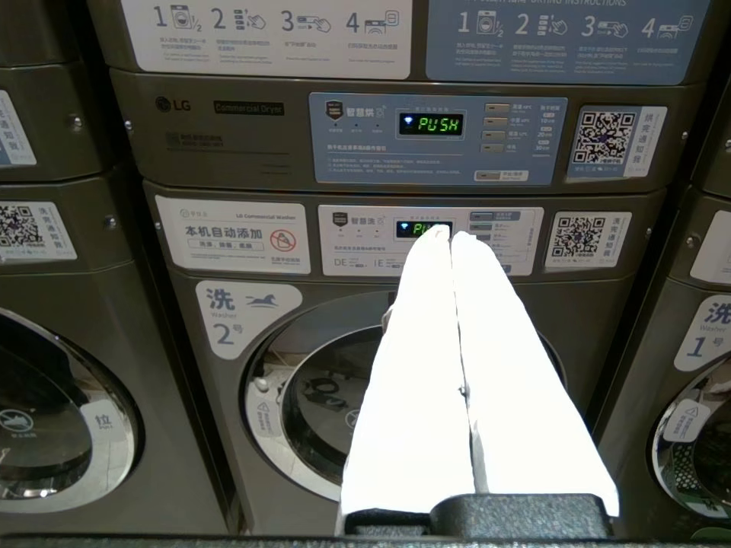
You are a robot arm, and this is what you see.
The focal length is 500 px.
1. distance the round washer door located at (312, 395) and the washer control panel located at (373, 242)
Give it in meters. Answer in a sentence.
The distance from the round washer door located at (312, 395) to the washer control panel located at (373, 242) is 0.337 metres.
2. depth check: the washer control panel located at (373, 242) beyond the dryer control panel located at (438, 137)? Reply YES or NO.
YES
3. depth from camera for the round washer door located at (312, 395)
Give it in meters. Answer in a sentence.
The round washer door located at (312, 395) lies at roughly 0.851 metres from the camera.
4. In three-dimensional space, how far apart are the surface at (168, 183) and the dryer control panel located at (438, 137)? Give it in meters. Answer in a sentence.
Measured in 3D, the distance from the surface at (168, 183) to the dryer control panel located at (438, 137) is 0.327 metres.
